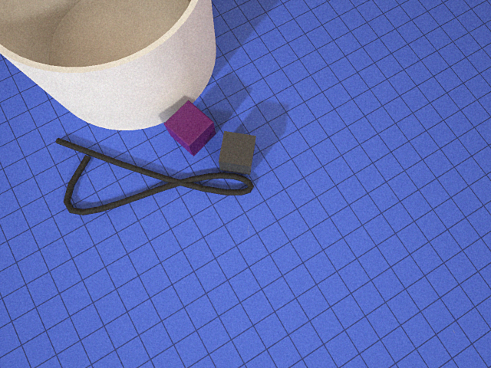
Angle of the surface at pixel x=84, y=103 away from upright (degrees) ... 0°
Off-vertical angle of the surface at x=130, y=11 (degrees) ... 90°
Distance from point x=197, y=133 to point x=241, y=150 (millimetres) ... 42mm
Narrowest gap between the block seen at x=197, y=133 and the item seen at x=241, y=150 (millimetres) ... 13mm
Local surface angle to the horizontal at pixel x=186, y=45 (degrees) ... 90°
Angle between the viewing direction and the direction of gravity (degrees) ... 13°
